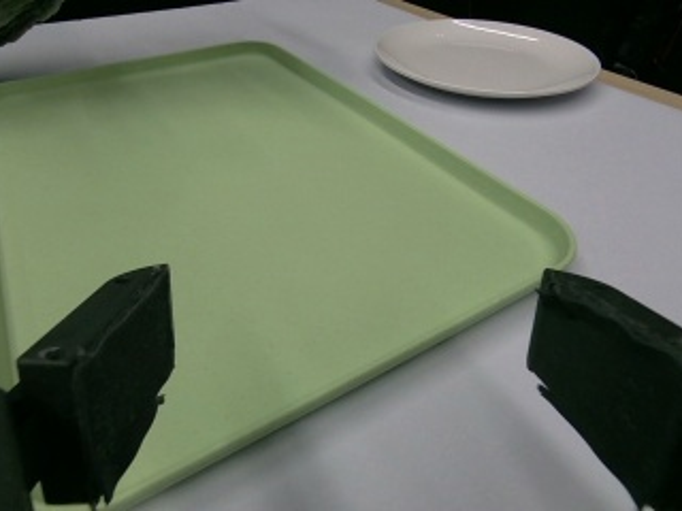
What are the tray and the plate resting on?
A pale table
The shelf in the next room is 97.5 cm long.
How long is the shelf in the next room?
97.5 cm
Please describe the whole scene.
A large, empty light green tray with rounded corners takes up much of a whitish table, with an empty white plate beyond it on the right. Two dark gripper fingers come in from the lower left and lower right. The background past the table is dark, and part of something green shows in the top left corner.
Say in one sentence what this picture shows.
A light green tray and a white plate sit on a pale table, seen between two dark gripper fingers.
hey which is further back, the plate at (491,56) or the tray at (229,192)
I'd go with the plate.
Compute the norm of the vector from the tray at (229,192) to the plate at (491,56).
I get 328 mm.
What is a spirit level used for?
It is used to check whether a surface is perfectly horizontal or vertical.
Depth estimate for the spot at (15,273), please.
224 mm, roughly.
